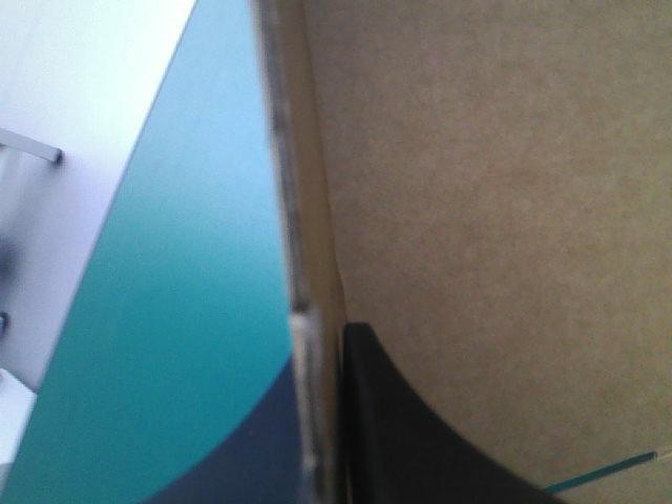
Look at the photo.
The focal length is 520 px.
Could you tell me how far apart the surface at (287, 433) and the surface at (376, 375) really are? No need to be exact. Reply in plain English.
Close to 2cm.
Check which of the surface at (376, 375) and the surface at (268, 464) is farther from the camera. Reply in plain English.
The surface at (376, 375), by depth.
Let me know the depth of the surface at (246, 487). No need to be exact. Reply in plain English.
The surface at (246, 487) sits about 6cm away.
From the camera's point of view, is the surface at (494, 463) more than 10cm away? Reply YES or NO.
NO
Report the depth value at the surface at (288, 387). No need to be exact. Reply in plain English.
Around 9cm.
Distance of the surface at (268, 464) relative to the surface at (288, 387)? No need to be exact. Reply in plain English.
Estimated: 2cm.
